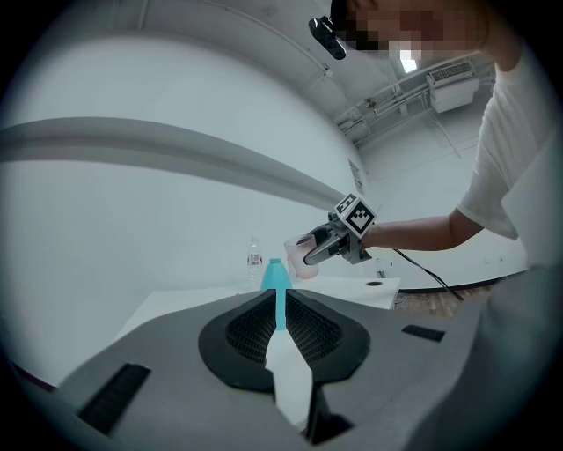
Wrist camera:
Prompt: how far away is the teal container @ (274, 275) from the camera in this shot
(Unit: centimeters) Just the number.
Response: 25.5

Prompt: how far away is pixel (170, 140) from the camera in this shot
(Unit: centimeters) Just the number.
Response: 48.0

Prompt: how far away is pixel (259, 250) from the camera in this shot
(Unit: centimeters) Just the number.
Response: 52.4

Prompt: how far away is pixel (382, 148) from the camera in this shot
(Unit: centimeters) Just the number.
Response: 212.8

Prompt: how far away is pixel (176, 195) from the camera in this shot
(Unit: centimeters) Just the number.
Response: 52.6

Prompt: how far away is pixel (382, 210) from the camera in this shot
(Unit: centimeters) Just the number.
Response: 211.8

